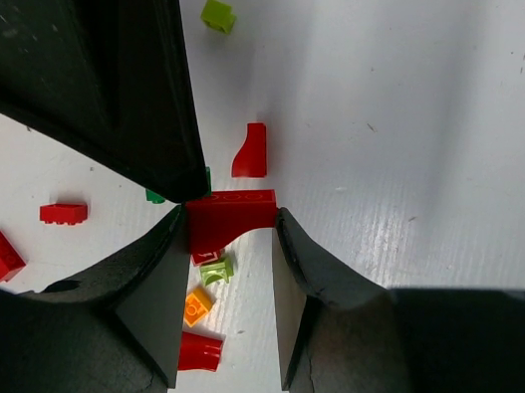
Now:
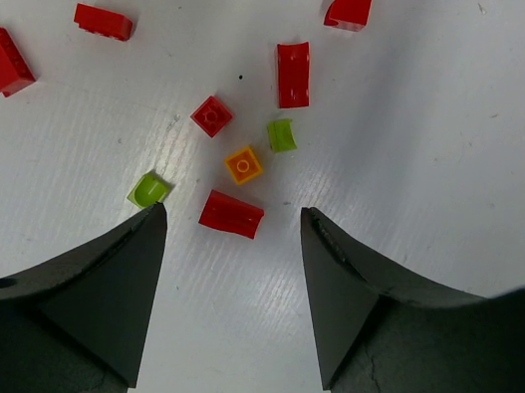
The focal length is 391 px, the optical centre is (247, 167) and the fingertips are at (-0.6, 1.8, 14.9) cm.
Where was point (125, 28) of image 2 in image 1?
[81, 213]
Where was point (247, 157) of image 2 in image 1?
[193, 302]
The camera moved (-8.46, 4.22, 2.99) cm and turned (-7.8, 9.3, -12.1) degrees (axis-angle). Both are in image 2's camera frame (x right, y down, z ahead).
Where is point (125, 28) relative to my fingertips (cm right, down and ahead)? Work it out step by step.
Match in image 1: (81, 213)
Lens distortion: small
Without the rotation = (81, 213) rotated by (7.8, -9.3, 12.1) degrees = (-1, 116)
Disparity in x = -1 − 125 = -126 px
Pixels from centre = -1 − 247 = -248 px
Depth = (focal length × move right − pixels from centre × move ahead) ÷ disparity = (391 × (-8.46) − (-248) × 2.99) ÷ (-126) = (-3307.86 − (-741.52)) ÷ (-126) = -2566.34 ÷ (-126) = 20.4 cm
Right of the camera = (x − centre x) × depth ÷ focal length = (125 − 247) × 20.4 ÷ 391 = -6.4 cm
Down from the camera = (y − centre y) × depth ÷ focal length = (28 − 167) × 20.4 ÷ 391 = -7.3 cm
Offset = (right, down, depth) − fingertips = (-6.4, -7.3, 20.4) − (-0.6, 1.8, 14.9) = (-5.8, -9.1, 5.5) cm
Between the fingers? no
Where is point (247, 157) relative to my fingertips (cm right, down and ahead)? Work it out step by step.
Match in image 1: (193, 302)
Lens distortion: small
Without the rotation = (193, 302) rotated by (7.8, -9.3, 12.1) degrees = (108, 228)
Disparity in x = 108 − 247 = -139 px
Pixels from centre = 108 − 247 = -139 px
Depth = (focal length × move right − pixels from centre × move ahead) ÷ disparity = (391 × (-8.46) − (-139) × 2.99) ÷ (-139) = (-3307.86 − (-415.61)) ÷ (-139) = -2892.25 ÷ (-139) = 20.8 cm
Right of the camera = (x − centre x) × depth ÷ focal length = (247 − 247) × 20.8 ÷ 391 = 0.0 cm
Down from the camera = (y − centre y) × depth ÷ focal length = (157 − 167) × 20.8 ÷ 391 = -0.5 cm
Offset = (right, down, depth) − fingertips = (0.0, -0.5, 20.8) − (-0.6, 1.8, 14.9) = (0.6, -2.3, 5.9) cm
Between the fingers? no
